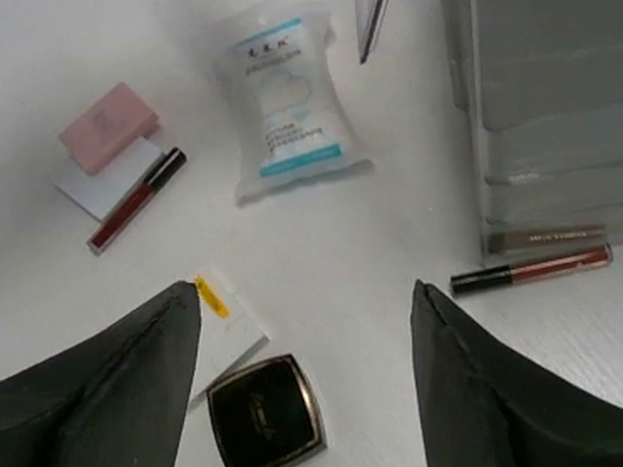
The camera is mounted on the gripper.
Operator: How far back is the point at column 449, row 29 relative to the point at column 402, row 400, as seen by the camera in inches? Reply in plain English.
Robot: Just about 4.1 in.
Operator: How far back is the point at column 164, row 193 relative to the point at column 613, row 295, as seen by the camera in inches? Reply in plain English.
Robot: Just about 4.8 in.
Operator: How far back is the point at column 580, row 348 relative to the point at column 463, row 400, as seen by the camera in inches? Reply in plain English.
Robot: Just about 11.9 in.
